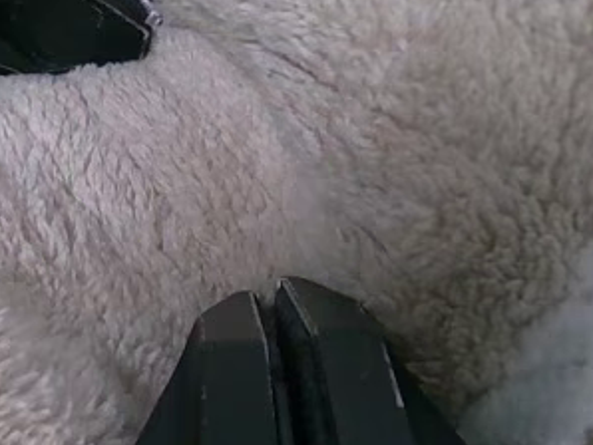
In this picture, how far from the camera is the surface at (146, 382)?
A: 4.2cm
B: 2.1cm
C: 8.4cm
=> C
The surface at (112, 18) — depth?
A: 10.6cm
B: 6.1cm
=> A
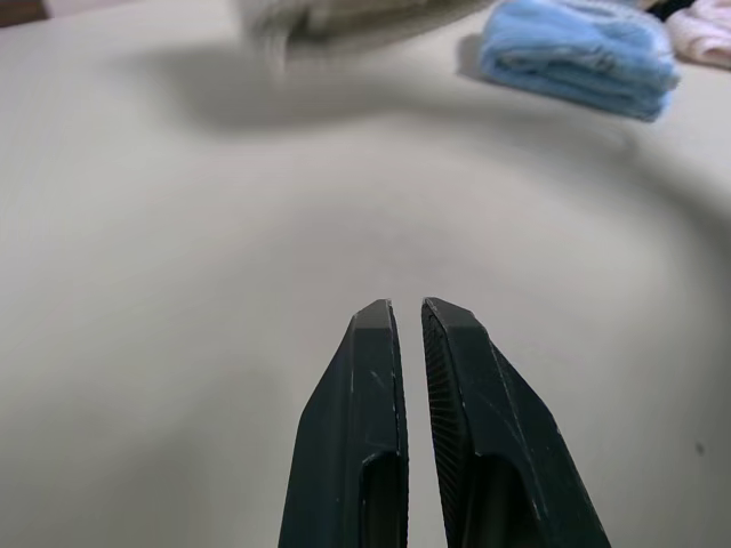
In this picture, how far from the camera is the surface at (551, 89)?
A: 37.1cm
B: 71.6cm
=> A
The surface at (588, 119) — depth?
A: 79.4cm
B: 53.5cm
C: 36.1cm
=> C
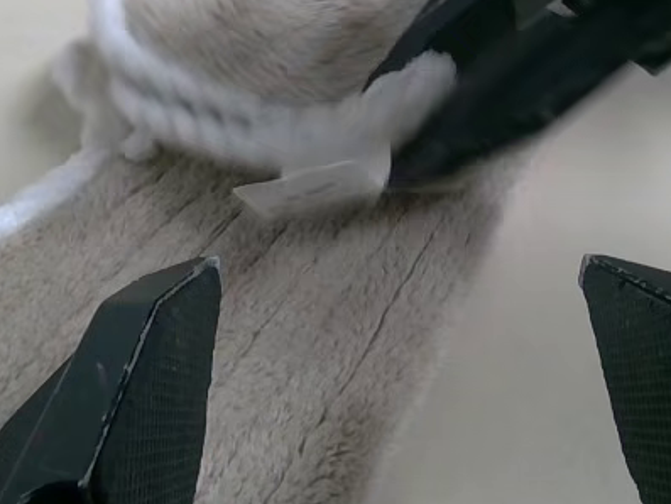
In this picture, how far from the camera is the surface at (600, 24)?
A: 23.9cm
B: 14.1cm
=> B
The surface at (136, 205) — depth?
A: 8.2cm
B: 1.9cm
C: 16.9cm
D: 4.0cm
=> C
